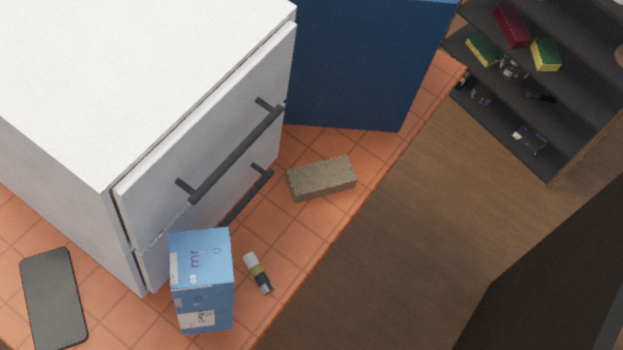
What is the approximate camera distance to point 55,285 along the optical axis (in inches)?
33.99

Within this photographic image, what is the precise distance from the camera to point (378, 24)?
0.817 m

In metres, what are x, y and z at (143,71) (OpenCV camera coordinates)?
(-0.179, -0.110, 0.645)

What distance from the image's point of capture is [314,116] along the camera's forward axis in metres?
1.019

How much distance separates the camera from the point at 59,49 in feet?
2.116

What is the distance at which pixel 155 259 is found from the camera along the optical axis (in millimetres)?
788

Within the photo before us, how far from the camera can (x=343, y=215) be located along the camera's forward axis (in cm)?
97.6

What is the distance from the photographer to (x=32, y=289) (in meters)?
0.857

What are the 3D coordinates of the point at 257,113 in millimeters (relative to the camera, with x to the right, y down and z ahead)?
(-70, -80, 785)

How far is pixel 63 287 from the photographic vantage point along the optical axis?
2.832 ft

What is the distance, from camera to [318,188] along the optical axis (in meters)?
0.959

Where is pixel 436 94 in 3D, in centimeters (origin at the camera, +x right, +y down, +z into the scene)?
(22.7, -14.6, 111.0)
